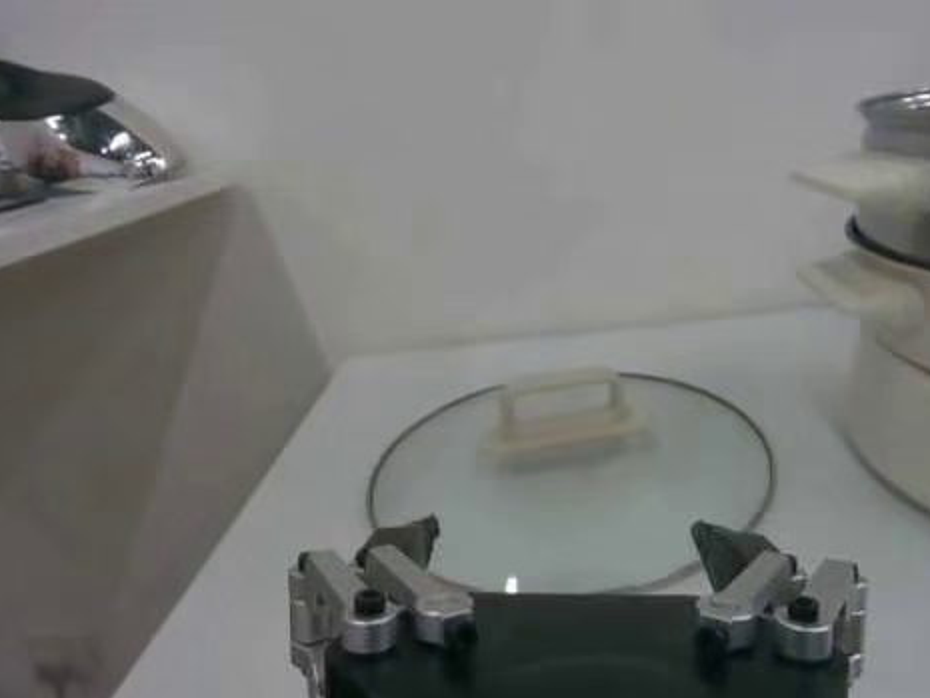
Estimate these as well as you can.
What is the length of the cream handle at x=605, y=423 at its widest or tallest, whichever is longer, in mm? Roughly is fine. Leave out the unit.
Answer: 86
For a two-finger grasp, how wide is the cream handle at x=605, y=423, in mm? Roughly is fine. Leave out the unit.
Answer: 51
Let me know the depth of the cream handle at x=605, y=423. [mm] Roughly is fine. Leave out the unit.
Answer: 458
